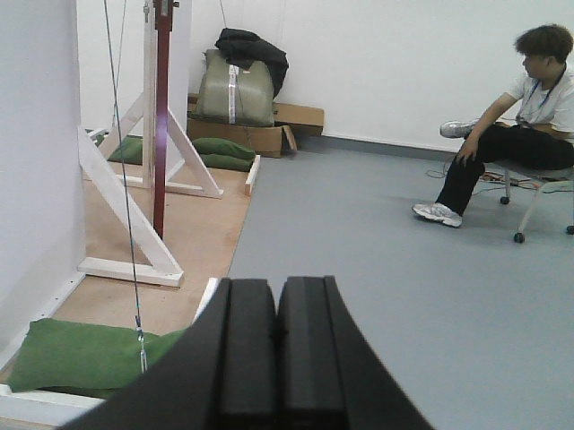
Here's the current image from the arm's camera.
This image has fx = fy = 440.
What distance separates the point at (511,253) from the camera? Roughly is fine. Close to 2.4 m.
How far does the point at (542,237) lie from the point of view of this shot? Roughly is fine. 2.7 m, roughly.
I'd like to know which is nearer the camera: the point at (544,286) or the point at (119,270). The point at (119,270) is the nearer one.
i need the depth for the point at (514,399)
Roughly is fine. I'd estimate 1.4 m.
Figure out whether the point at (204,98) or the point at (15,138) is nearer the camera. The point at (15,138) is in front.
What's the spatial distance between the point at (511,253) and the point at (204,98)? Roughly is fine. 2.4 m or so.
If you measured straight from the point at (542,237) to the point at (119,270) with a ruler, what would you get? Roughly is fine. About 2.4 m.
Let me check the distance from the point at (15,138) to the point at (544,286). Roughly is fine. About 2.3 m apart.
